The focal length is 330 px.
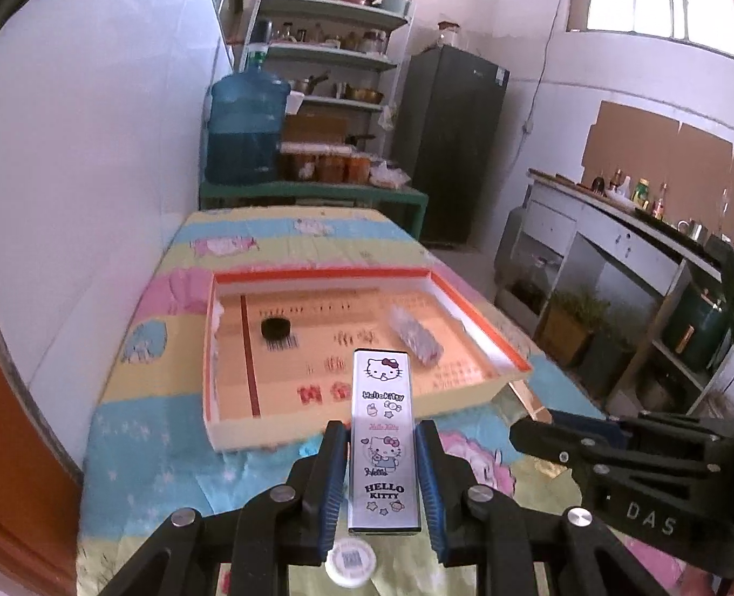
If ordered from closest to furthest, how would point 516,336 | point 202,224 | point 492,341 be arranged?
point 492,341
point 516,336
point 202,224

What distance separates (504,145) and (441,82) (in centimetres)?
72.0

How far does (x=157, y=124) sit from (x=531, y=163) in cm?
225.0

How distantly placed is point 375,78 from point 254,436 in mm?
2575

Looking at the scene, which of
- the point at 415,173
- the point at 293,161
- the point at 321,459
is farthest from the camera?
the point at 415,173

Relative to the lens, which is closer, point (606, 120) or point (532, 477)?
point (532, 477)

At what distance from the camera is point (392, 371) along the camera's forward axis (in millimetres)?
137

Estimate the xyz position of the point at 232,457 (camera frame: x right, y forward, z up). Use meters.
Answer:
(-0.097, 0.201, -0.109)

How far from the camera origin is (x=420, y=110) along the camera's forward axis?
1904 mm

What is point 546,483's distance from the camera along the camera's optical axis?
8.35 inches

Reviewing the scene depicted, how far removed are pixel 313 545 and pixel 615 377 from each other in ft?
4.700

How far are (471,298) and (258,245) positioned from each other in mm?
367

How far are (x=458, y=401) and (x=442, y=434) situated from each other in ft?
0.117

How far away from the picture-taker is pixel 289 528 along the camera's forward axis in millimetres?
63

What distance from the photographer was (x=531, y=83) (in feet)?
5.950

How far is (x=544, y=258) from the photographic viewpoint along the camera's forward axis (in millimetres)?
1501

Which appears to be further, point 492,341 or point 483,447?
point 492,341

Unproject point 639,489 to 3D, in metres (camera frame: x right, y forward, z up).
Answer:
(0.087, 0.064, -0.057)

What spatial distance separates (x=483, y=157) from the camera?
216.2 cm

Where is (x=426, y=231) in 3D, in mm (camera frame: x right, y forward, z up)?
(417, 2327, 486)

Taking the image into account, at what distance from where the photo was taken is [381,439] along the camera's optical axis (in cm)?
11.4

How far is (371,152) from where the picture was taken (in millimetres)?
2191

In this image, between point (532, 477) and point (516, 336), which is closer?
point (532, 477)
